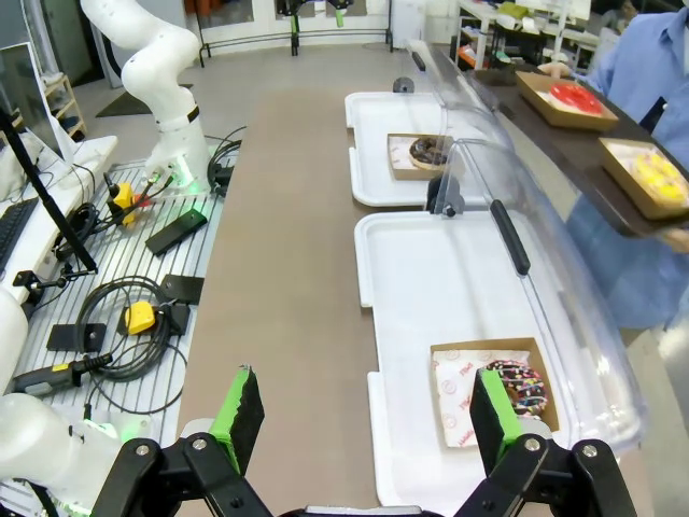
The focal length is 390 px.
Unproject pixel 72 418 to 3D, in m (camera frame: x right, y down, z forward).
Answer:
(-0.496, 0.275, 0.549)

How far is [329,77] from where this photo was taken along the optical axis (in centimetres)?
308.4

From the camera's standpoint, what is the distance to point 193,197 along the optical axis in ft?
3.095

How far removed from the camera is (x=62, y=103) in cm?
253.9

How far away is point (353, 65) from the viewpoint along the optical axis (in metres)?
3.271

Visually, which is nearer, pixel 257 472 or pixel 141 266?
pixel 257 472

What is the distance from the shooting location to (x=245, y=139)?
2.814 ft

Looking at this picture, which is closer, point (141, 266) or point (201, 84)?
point (141, 266)

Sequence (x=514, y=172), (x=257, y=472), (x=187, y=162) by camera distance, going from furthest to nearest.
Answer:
(x=187, y=162) > (x=514, y=172) > (x=257, y=472)

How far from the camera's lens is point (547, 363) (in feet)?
1.446

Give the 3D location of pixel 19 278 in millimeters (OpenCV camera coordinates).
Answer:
(-763, 26, 686)

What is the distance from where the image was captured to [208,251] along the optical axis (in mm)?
826

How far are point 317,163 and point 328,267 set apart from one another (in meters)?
0.285

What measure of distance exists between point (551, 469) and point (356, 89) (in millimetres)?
1086

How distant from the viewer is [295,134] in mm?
860

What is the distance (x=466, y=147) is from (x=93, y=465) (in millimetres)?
671

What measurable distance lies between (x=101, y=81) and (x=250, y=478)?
16.943 ft

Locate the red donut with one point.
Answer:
(571, 97)
